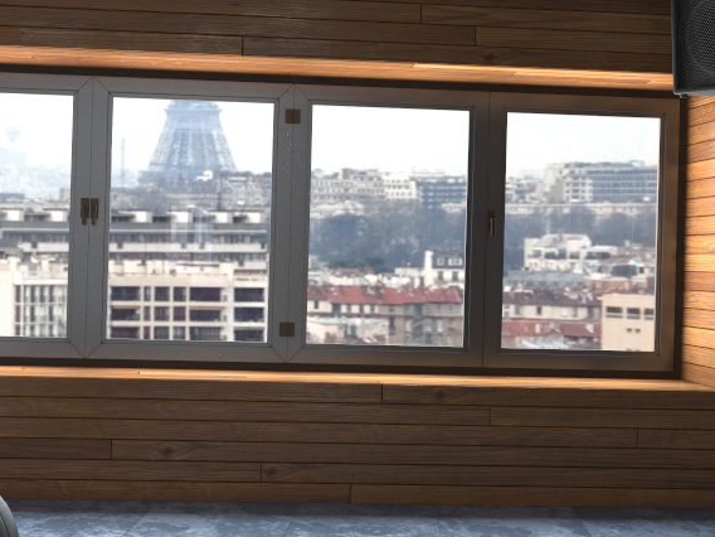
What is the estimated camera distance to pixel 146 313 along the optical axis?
17.3 ft

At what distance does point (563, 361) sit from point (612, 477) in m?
0.66

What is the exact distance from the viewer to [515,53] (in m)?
5.06

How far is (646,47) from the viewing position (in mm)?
5160

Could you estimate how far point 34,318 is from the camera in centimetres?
520

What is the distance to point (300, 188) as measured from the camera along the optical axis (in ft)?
17.6

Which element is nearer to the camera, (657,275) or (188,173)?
(188,173)

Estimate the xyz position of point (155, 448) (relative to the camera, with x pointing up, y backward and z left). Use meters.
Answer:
(-0.78, -4.83, 0.88)

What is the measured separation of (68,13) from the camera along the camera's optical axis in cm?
475

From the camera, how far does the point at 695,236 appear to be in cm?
555

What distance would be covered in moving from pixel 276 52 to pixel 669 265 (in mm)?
2242

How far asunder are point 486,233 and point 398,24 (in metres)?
1.15

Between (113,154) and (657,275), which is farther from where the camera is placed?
(657,275)

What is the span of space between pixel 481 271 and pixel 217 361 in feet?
4.45

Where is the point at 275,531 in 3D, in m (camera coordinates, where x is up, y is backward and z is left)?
(-1.03, -4.39, 0.33)

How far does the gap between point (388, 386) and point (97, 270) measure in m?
1.48

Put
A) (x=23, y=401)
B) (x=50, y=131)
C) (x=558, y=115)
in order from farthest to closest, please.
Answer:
(x=558, y=115)
(x=50, y=131)
(x=23, y=401)

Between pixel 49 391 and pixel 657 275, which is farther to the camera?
pixel 657 275

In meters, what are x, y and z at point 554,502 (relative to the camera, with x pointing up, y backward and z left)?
(-1.04, -5.11, -0.88)

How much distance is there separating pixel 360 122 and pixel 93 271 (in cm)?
147

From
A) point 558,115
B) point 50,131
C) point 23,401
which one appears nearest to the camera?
point 23,401

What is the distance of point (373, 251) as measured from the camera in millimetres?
5452

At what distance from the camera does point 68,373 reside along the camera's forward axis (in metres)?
4.89
